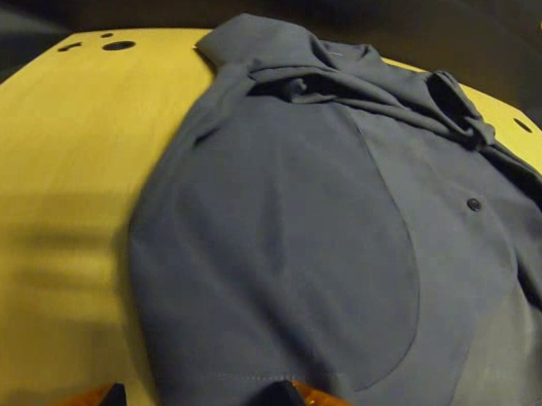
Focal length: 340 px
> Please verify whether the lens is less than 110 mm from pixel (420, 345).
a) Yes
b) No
b) No
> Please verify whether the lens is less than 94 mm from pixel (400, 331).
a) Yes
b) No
b) No
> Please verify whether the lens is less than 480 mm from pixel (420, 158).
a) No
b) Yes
b) Yes
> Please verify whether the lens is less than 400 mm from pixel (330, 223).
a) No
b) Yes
b) Yes
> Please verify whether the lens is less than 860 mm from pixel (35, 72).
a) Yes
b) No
a) Yes
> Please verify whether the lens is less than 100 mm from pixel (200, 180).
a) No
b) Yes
a) No
